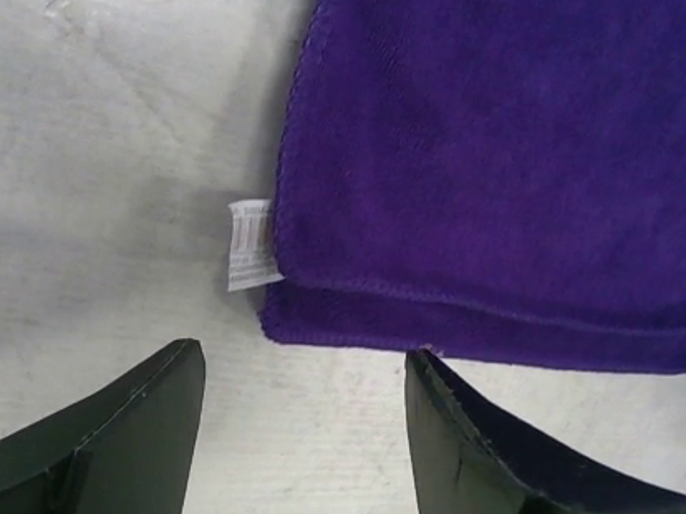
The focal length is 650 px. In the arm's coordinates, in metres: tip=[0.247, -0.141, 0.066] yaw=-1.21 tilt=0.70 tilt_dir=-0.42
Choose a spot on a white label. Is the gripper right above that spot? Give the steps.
White label: at (254, 267)
Where the gripper would land: (215, 279)
Gap right in the picture ≈ 0.011 m
Gap up in the picture ≈ 0.003 m
Picture right, in the arm's axes = (cos(yaw), sin(yaw)) = (cos(-1.21), sin(-1.21)) = (0.353, -0.936)
Picture up, in the arm's axes = (-sin(yaw), cos(yaw)) = (0.936, 0.353)
Move = gap right * picture right + gap up * picture up = 0.011 * (0.353, -0.936) + 0.003 * (0.936, 0.353) = (0.007, -0.009) m
Goal = tip + move = (0.247, -0.141) + (0.007, -0.009) = (0.254, -0.150) m
Length of the move = sqrt(0.007^2 + (-0.009)^2) = 0.011 m
Lined up (within 0.02 m)? 0.011 < 0.02, so yes
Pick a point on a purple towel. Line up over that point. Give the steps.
Purple towel: at (575, 90)
Where the gripper would land: (215, 279)
Gap right in the picture ≈ 0.132 m
Gap up in the picture ≈ 0.047 m
Picture right, in the arm's axes = (cos(yaw), sin(yaw)) = (cos(-1.21), sin(-1.21)) = (0.353, -0.936)
Picture up, in the arm's axes = (-sin(yaw), cos(yaw)) = (0.936, 0.353)
Move = gap right * picture right + gap up * picture up = 0.132 * (0.353, -0.936) + 0.047 * (0.936, 0.353) = (0.091, -0.107) m
Goal = tip + move = (0.247, -0.141) + (0.091, -0.107) = (0.338, -0.248) m
Length of the move = sqrt(0.091^2 + (-0.107)^2) = 0.140 m
Already lined up (within 0.02 m)? 0.140 >= 0.02, so no
